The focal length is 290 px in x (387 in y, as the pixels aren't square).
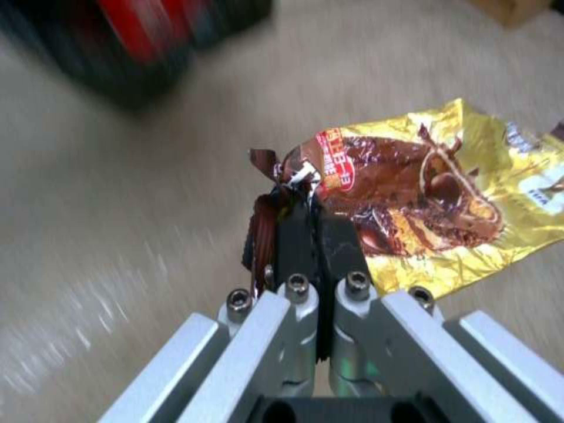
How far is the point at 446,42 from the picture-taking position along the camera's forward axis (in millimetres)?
783

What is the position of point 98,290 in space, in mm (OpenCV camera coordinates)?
(-219, 69, 339)

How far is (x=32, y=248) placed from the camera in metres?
0.354

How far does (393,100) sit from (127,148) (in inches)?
20.60

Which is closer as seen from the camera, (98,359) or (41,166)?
(98,359)

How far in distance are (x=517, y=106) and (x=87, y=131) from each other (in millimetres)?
895

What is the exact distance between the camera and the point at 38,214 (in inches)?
14.90

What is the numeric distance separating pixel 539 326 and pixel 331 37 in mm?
600

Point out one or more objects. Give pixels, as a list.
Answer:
- gold snack wrapper (423, 200)

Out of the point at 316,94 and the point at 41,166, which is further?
the point at 316,94

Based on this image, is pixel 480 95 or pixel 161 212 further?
pixel 480 95

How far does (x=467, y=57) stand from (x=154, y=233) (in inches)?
32.71

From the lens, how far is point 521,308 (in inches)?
15.66

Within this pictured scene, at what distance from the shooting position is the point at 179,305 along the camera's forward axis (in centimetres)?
34.2

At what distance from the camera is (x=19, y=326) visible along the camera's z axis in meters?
0.310

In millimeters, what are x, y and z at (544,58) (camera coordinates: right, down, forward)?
(746, -330, 809)

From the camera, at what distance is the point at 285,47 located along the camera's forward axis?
66.5 centimetres

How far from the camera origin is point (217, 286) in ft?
1.181
